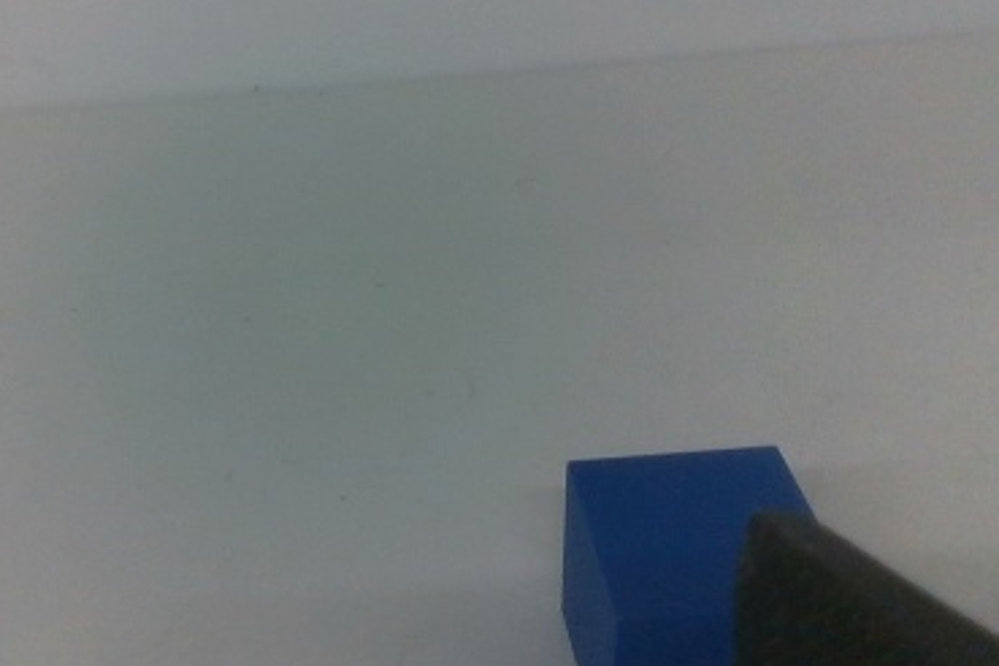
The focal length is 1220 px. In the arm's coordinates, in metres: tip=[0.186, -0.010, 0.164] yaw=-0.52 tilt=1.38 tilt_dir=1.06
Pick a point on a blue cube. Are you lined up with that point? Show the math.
Blue cube: at (683, 599)
Spot straight below the gripper: below the image
Gap right in the image: about 0.065 m
Gap up in the image: about 0.095 m
Image right, in the arm's axes = (cos(yaw), sin(yaw)) = (cos(-0.52), sin(-0.52)) = (0.868, -0.497)
Image up, in the arm's axes = (-sin(yaw), cos(yaw)) = (0.497, 0.868)
Move = gap right * image right + gap up * image up = 0.065 * (0.868, -0.497) + 0.095 * (0.497, 0.868) = (0.104, 0.050) m
New position = tip + move = (0.186, -0.010) + (0.104, 0.050) = (0.290, 0.040) m
Distance to move = sqrt(0.104^2 + 0.050^2) = 0.115 m
Lined up (within 0.02 m)? 0.115 >= 0.02, so no
